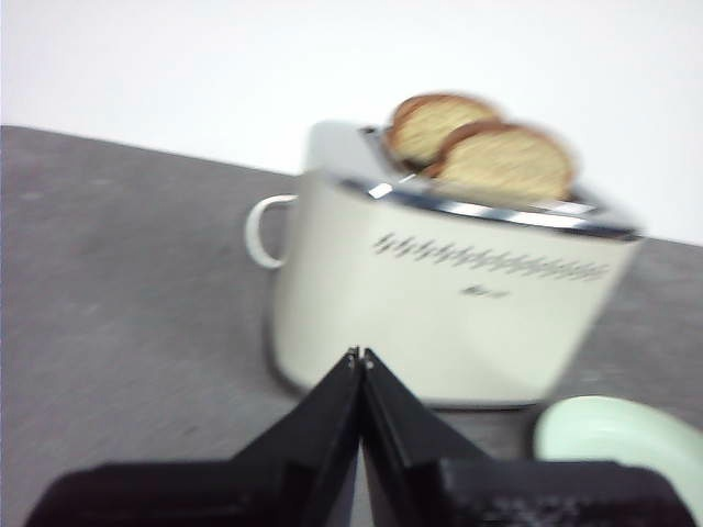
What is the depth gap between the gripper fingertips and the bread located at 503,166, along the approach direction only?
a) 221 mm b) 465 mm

a)

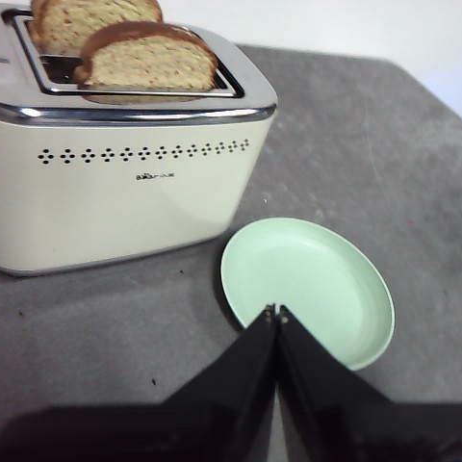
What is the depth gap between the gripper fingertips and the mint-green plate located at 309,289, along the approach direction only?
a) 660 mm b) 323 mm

b)

